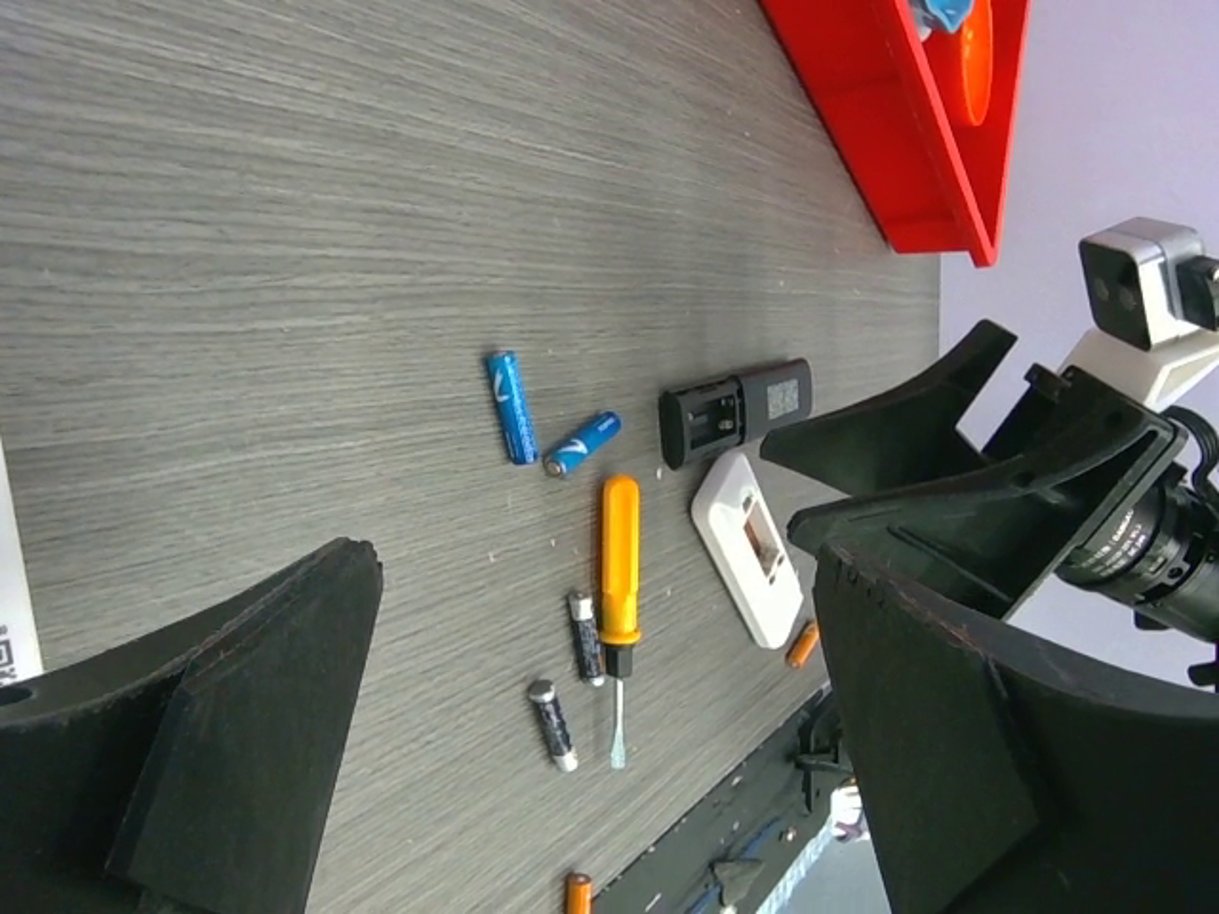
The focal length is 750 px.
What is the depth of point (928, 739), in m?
0.10
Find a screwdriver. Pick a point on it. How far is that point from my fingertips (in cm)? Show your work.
Where the fingertips would meet: pixel (594, 552), depth ≈ 14.9 cm
Screwdriver: pixel (619, 496), depth ≈ 32.3 cm
Forward = object depth - fingertip depth = 32.3 - 14.9 = 17.4 cm
Right of the fingertips ≈ 0.7 cm
Down from the fingertips ≈ -0.3 cm
Total distance = √(forward² + right² + down²) = √(17.4² + 0.7² + (-0.3)²) = 17.4 cm
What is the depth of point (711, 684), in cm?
42.1
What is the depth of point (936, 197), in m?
0.52
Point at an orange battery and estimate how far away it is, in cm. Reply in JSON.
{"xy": [802, 642], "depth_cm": 50.7}
